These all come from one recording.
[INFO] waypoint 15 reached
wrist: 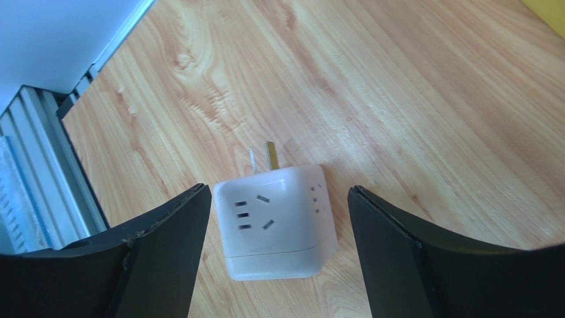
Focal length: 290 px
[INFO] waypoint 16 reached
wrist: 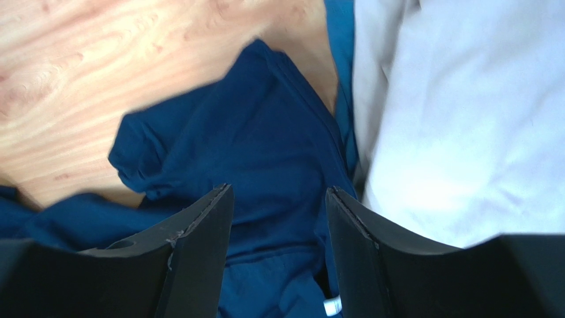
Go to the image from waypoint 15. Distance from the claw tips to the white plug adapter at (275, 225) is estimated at 0.018 m.
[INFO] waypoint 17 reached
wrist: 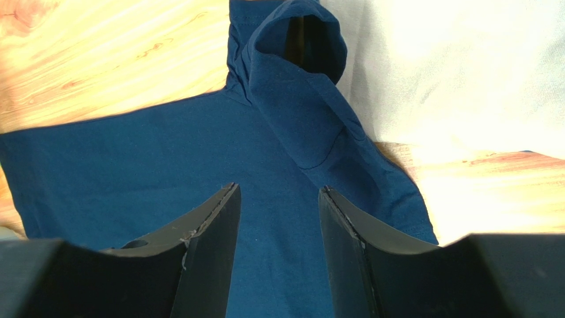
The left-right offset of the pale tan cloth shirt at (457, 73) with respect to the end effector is 0.113 m to the right.
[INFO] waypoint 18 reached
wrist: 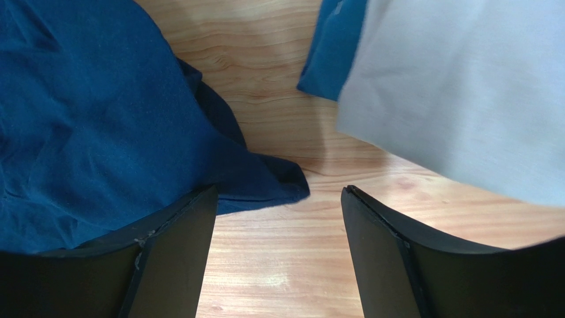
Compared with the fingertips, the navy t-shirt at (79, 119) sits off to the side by 0.120 m to the left.
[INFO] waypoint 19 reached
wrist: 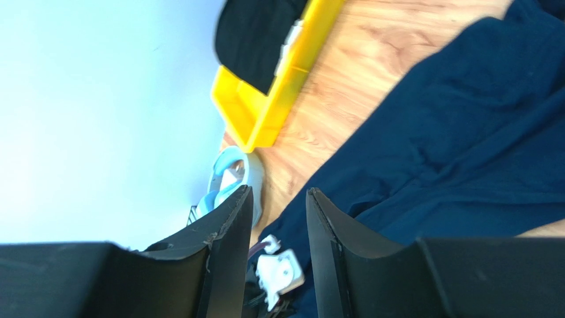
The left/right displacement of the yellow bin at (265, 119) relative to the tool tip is 0.025 m to the left.
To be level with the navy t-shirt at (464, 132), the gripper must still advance 0.136 m.
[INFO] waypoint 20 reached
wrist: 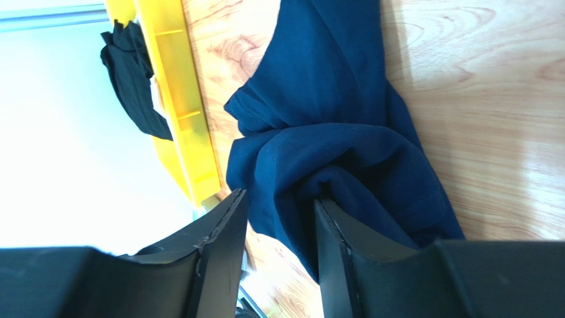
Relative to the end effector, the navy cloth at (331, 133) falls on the right.
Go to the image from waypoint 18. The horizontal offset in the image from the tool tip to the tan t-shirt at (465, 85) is 0.062 m to the right.
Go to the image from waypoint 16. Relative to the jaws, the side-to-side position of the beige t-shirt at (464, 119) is 0.123 m to the right.
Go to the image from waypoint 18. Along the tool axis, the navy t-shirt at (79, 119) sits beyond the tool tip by 0.044 m.
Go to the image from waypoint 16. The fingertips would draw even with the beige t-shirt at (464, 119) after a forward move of 0.056 m.
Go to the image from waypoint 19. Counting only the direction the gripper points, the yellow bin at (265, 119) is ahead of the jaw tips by 0.310 m.
